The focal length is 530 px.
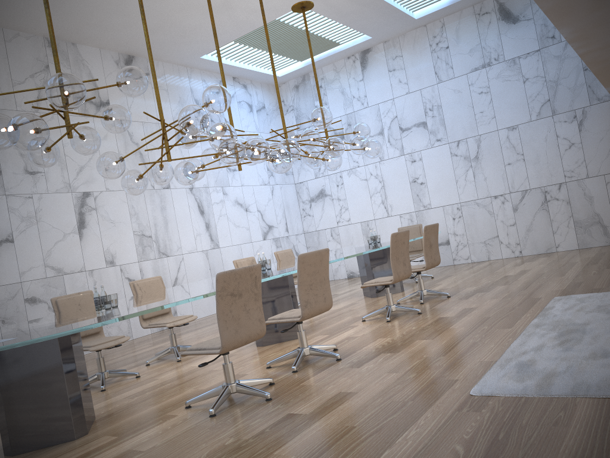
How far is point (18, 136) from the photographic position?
149 inches

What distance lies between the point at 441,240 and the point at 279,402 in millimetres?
8053

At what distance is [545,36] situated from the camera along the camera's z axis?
9.68m

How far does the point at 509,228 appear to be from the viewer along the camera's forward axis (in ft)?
34.0

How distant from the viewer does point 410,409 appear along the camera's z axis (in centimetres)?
314

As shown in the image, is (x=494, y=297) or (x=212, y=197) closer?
(x=494, y=297)

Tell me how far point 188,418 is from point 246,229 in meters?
7.76

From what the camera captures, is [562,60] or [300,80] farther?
[300,80]

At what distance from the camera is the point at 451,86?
423 inches

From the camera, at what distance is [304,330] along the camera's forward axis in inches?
193

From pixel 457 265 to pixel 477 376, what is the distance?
7.52m

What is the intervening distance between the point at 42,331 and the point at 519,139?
9130 mm

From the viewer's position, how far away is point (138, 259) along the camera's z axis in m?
9.08

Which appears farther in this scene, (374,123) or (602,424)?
(374,123)

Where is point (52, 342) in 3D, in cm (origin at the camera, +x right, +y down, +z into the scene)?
(-181, 81, 380)

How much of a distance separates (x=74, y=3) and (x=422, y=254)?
6.85 meters

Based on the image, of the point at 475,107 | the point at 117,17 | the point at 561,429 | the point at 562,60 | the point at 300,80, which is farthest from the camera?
the point at 300,80

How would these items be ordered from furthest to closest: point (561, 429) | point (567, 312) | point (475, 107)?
point (475, 107), point (567, 312), point (561, 429)

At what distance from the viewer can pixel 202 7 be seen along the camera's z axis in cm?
834

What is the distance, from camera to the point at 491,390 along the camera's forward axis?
10.4 ft

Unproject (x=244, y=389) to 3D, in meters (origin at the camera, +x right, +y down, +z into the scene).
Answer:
(-0.46, 1.21, 3.99)

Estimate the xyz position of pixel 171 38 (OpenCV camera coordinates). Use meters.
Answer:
(-2.34, -3.34, 9.28)

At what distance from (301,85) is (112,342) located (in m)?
8.87
